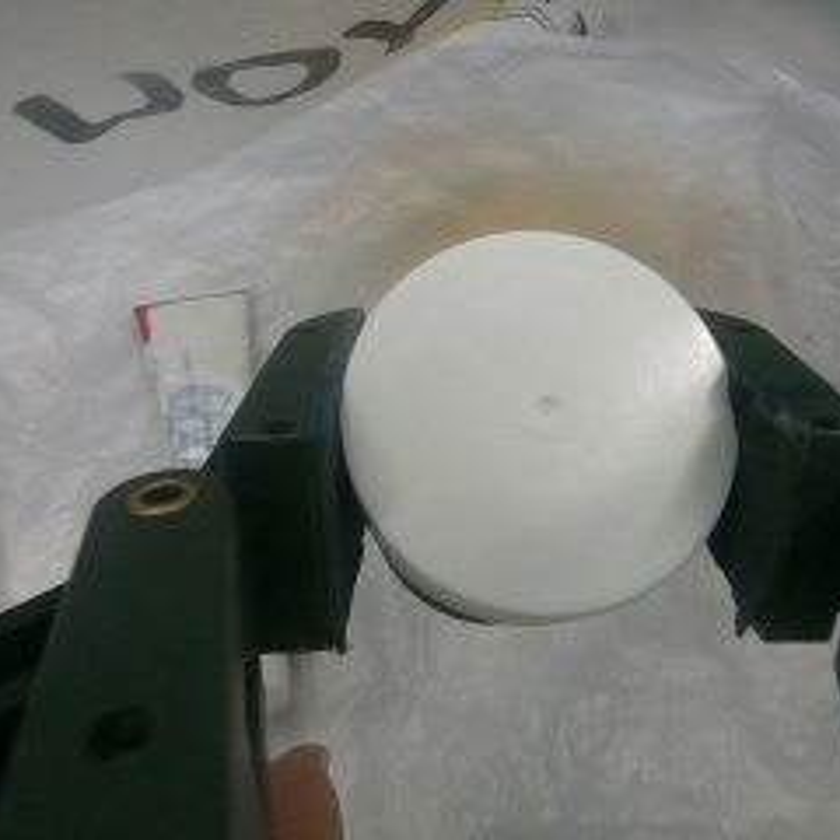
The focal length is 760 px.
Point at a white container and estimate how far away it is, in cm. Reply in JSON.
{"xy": [533, 411], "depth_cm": 6.9}
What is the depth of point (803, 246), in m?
0.259
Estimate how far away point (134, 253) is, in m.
0.240
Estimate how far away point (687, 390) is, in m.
0.072
